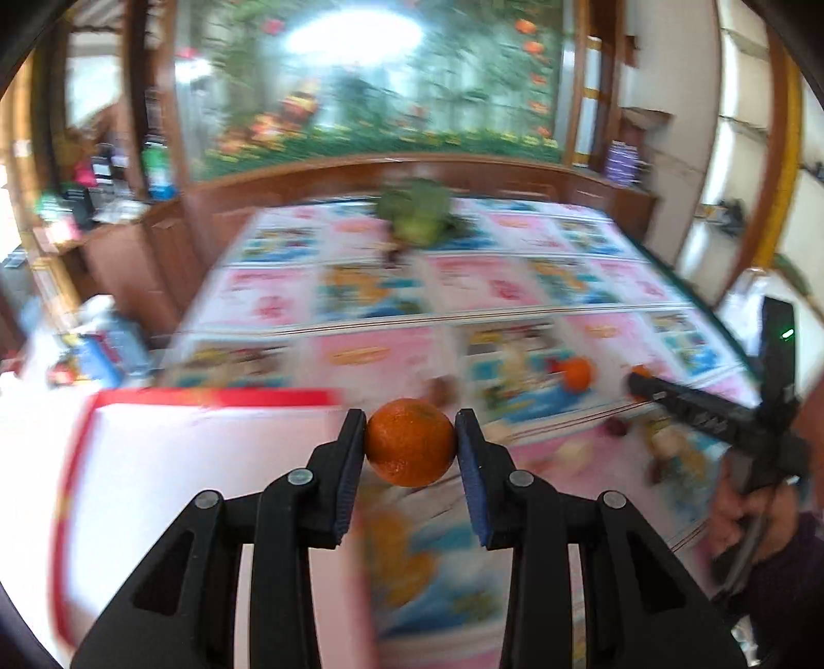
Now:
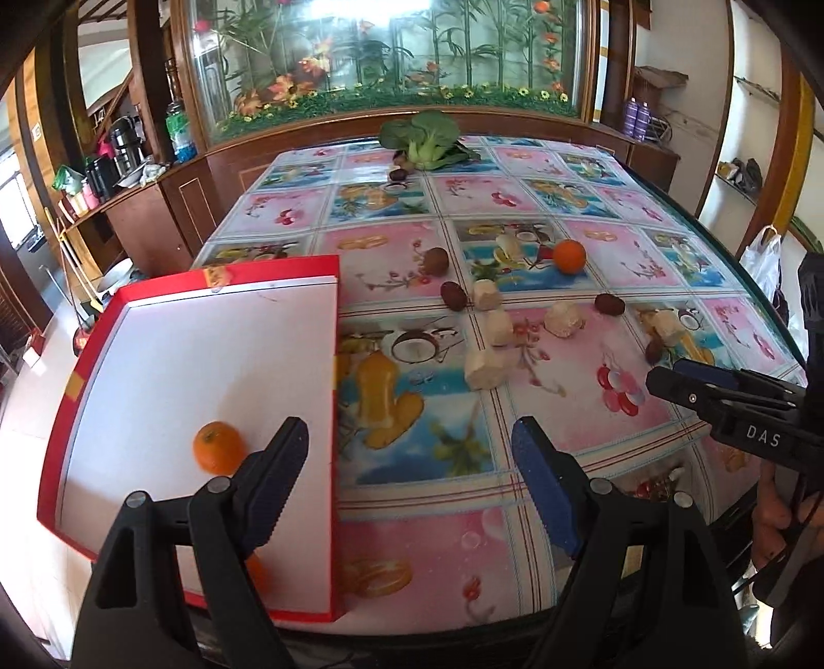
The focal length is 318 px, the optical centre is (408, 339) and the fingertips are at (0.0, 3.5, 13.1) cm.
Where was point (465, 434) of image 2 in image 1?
[478, 589]
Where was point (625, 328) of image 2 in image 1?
[629, 449]
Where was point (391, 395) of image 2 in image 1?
[406, 556]
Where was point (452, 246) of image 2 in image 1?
[454, 364]
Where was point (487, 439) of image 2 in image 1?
[498, 592]
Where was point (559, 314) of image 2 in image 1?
[567, 448]
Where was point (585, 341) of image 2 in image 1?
[592, 475]
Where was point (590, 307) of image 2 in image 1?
[596, 431]
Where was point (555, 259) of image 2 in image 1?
[561, 374]
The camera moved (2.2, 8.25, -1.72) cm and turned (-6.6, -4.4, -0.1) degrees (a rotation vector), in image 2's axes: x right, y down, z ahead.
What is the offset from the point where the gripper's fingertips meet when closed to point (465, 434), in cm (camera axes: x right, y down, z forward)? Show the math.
Match in image 1: (478, 589)
Lens distortion: too large to triangulate
Estimated depth ≈ 18.1 cm
Right of the camera ≈ 3.4 cm
Down from the camera ≈ 5.7 cm
From the fingertips = (right, down, depth) − fingertips = (3.4, 5.7, 18.1) − (0.0, 3.5, 13.1) = (3.4, 2.2, 5.0) cm
Would closing now pinch that exact spot? no
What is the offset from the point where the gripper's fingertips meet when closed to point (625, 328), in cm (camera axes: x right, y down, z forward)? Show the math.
Match in image 1: (629, 449)
Lens distortion: too large to triangulate
Estimated depth ≈ 22.9 cm
Right of the camera ≈ 18.9 cm
Down from the camera ≈ -1.0 cm
From the fingertips = (right, down, depth) − fingertips = (18.9, -1.0, 22.9) − (0.0, 3.5, 13.1) = (18.9, -4.5, 9.8) cm
Would closing now pinch that exact spot? no
